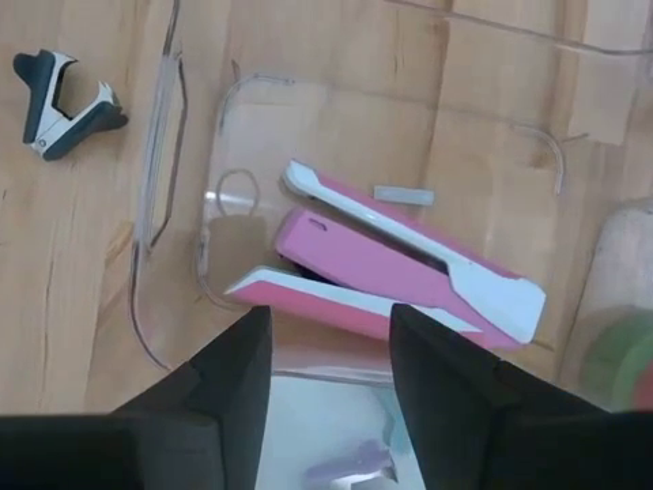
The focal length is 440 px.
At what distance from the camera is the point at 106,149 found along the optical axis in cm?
24.9

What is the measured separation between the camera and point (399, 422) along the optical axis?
28.5 centimetres

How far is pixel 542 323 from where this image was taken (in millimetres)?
309

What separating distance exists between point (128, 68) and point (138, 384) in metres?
0.188

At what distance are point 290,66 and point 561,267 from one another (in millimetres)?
224

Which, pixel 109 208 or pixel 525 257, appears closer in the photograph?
pixel 109 208

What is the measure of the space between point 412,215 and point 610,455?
0.250 meters

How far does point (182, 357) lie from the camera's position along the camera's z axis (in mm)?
262

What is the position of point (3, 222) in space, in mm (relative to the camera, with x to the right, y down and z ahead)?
(-186, -13, 238)

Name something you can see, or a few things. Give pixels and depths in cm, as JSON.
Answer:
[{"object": "black staple remover", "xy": [70, 134], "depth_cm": 23.1}, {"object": "pink-and-white stapler", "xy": [392, 266], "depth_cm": 24.8}]

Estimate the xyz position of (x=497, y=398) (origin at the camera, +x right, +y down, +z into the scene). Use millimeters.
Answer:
(24, 22, 64)

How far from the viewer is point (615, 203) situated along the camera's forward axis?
1.044ft

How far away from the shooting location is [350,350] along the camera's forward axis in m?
0.272

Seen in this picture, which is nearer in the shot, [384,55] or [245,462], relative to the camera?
[245,462]

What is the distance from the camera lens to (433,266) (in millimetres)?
255

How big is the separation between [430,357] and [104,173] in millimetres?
233

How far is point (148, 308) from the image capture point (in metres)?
0.257

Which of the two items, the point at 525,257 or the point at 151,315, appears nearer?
the point at 151,315
